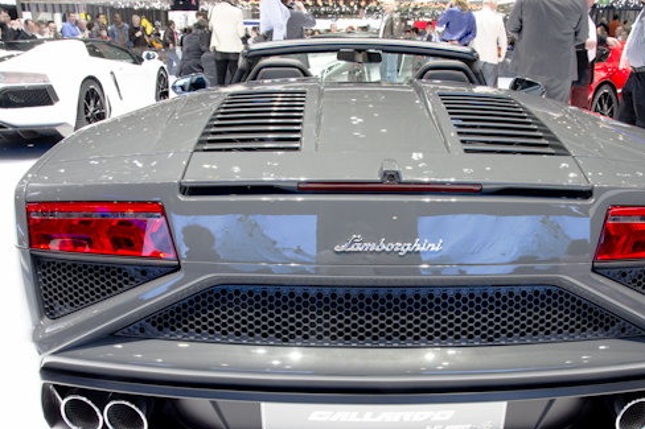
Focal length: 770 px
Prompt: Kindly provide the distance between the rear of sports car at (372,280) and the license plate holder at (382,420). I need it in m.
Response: 0.351 m.

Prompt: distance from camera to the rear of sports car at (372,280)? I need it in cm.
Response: 189.8 cm.

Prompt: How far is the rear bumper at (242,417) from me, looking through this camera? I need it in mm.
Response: 1960 mm.

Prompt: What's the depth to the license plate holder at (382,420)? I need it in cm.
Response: 192.5 cm.

